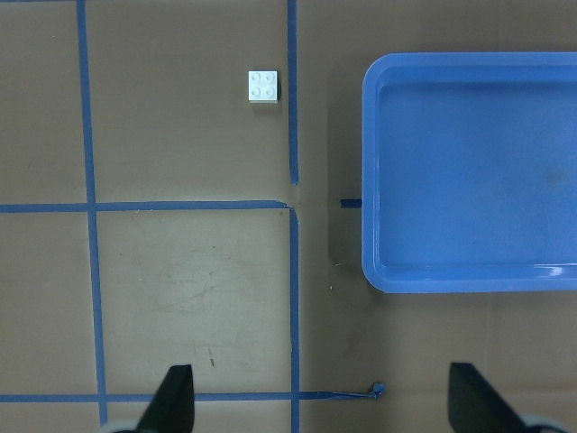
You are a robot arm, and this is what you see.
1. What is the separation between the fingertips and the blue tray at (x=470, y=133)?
415 millimetres.
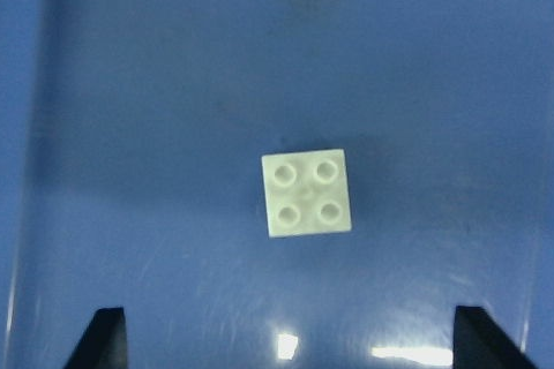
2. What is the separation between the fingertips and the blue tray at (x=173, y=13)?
132 millimetres.
